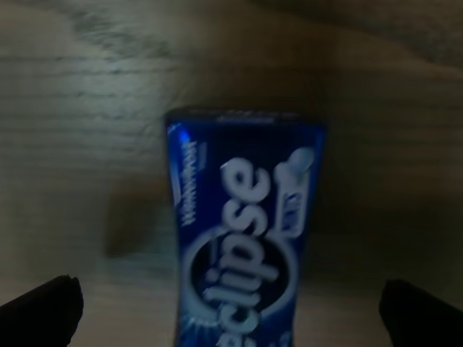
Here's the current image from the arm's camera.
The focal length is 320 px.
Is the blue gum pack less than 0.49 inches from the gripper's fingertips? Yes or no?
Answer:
No.
